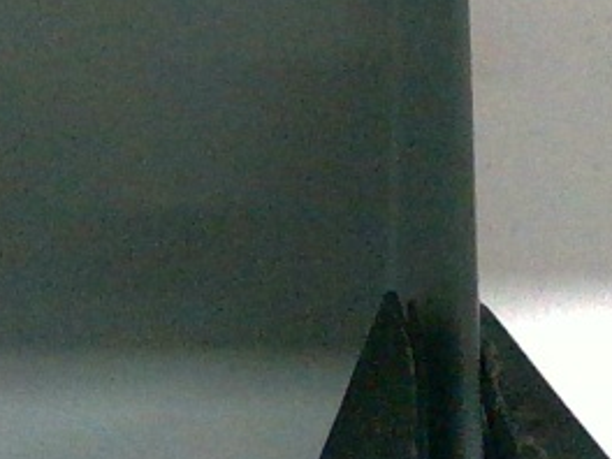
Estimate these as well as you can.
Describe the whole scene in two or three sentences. A smooth dark grey-green surface fills most of the left side, ending in a straight vertical edge, with a pale, brighter area to its right. Dark pointed shapes, probably the gripper's fingers, rise from the bottom edge. The picture is dim, grainy and blurry.
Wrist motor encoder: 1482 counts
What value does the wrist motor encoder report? 1482 counts
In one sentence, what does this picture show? It shows a grainy close-up of a plain dark panel-like surface beside a brighter pale area, with dark pointed gripper-like tips at the bottom.
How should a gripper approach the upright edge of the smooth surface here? Slowly and gently, avoiding a collision.
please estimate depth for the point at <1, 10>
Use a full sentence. Relative to the camera, the point at <1, 10> sits at a depth of 0.133 meters.
